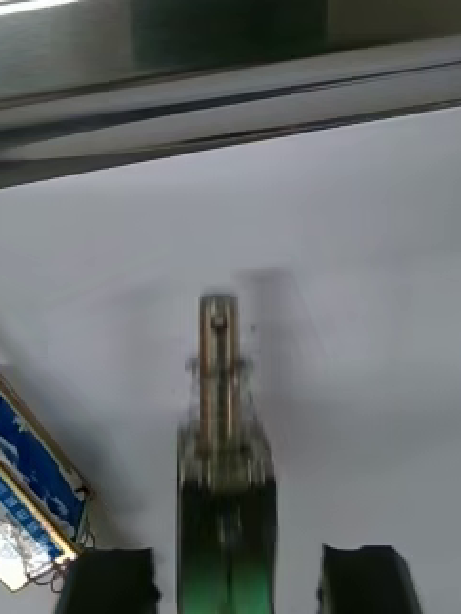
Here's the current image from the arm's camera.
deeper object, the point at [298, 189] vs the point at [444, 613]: The point at [444, 613]
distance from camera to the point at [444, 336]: 12 cm
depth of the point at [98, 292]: 12 cm
